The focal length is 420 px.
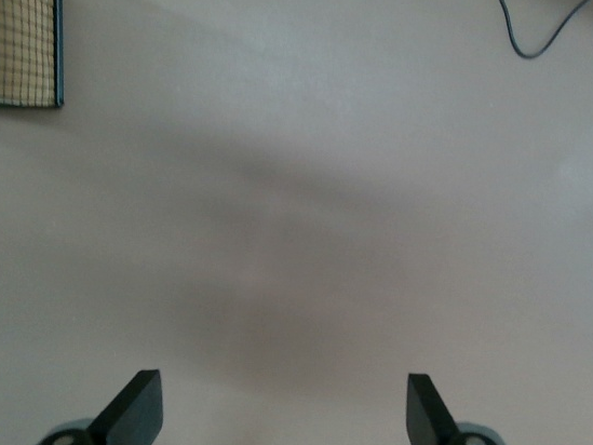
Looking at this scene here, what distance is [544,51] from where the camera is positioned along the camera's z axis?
0.510m

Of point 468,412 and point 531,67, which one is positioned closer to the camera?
point 531,67

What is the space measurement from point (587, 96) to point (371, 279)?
1.220ft

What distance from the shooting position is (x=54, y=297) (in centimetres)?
59.5

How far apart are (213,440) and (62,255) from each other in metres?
0.364

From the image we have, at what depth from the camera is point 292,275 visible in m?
0.589

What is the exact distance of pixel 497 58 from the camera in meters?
0.512

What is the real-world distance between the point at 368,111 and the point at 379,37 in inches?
3.49

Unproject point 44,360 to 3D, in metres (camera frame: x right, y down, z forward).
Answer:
(-0.368, 0.202, 0.621)

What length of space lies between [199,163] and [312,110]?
16.0 cm

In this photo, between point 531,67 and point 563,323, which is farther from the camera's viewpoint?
point 563,323

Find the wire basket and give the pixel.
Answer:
[14, 36]

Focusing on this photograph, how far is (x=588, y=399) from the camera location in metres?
0.650

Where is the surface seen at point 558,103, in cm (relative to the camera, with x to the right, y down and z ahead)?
(34.2, -15.6, 52.7)

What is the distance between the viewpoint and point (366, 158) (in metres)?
0.545

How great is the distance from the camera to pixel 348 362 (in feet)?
2.056

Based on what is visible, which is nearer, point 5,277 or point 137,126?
point 137,126

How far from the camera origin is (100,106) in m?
0.528
